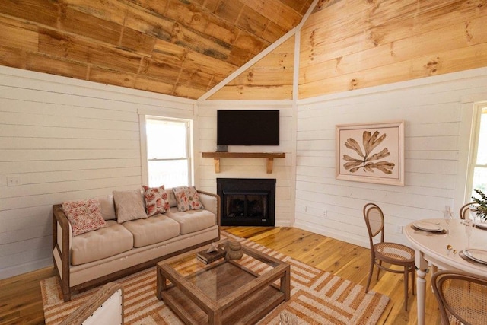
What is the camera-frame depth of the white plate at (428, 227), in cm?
206.4
